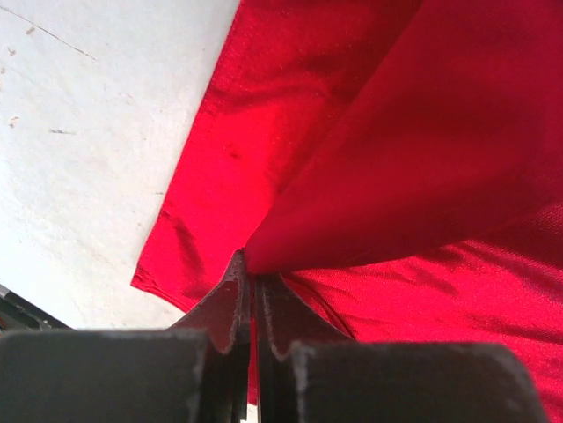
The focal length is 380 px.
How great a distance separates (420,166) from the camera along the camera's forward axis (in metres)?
0.118

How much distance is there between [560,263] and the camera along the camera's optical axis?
4.94 inches

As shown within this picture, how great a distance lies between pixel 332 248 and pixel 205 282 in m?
0.095

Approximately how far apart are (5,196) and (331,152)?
0.232 m

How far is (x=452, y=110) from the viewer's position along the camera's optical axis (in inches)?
4.20

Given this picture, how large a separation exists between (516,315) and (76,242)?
24.6 centimetres

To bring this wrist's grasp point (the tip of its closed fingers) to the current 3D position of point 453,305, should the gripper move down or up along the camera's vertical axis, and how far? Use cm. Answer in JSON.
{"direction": "down", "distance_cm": 2.0}

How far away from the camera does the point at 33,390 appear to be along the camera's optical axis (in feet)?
0.094

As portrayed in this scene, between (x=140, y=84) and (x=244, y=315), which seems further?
(x=140, y=84)

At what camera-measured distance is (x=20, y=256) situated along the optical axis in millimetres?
297

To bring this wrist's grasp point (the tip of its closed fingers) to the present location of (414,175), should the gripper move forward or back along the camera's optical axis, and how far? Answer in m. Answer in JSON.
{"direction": "back", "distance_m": 0.029}

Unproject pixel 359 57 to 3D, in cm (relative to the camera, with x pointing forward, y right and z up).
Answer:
(10.8, 2.2, 4.3)

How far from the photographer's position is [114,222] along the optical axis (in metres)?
0.210

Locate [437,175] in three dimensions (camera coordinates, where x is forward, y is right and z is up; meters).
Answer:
(0.118, 0.047, 0.011)

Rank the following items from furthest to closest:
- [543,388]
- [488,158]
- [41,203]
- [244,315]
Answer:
[41,203]
[543,388]
[488,158]
[244,315]

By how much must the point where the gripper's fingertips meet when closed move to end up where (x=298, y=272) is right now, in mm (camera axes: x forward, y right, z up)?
(19, 18, -10)

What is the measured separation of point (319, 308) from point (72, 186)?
0.149 m

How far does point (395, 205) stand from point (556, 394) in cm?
11.6

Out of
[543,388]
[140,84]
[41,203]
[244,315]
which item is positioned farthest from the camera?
[41,203]

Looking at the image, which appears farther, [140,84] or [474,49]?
[140,84]

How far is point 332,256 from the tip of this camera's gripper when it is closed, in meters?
0.031

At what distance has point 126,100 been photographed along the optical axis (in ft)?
0.491

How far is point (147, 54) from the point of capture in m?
0.132

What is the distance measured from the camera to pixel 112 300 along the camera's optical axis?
283 millimetres

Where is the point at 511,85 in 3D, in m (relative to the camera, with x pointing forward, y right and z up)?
(0.098, 0.058, 0.032)

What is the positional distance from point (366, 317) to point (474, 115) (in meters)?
0.104
